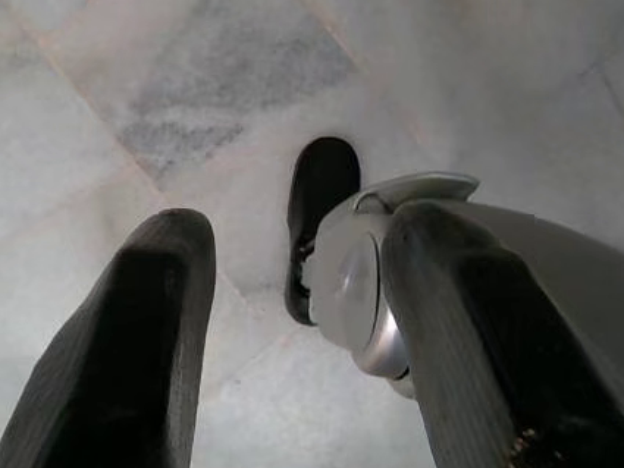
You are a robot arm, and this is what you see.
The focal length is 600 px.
Query: In this picture, how far from the camera is the spot at column 50, row 254, in mm?
Result: 644 mm.
Query: What's the range from the camera to the spot at column 341, row 320, in mm?
Result: 329 mm.
Query: The spot at column 50, row 254 from the spot at column 341, row 320, distance, in mm?
Result: 439 mm.
Query: what depth is the spot at column 408, row 462 at
Report lengths in mm.
Result: 683 mm.
Query: Can you tell how far the spot at column 201, row 298 is from the camera, in mm?
Result: 81 mm.
